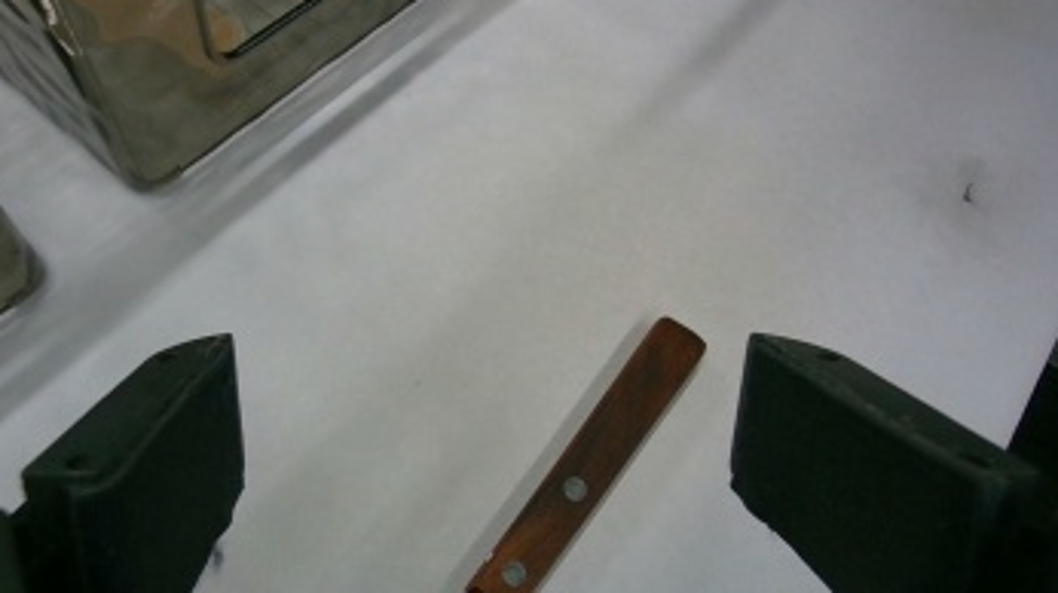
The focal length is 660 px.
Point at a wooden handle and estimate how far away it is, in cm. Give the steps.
Location: (637, 398)
Opposite edges: (563, 452), (610, 486)
Span in the image = sqrt((610 - 563)^2 + (486 - 452)^2) = 58 px
True span ≈ 1.5 cm
Depth = focal length * true span / span in the image = 660 * 1.5 / 58 = 17.1 cm
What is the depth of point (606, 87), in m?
0.245
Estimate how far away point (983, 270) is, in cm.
22.8
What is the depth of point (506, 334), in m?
0.198
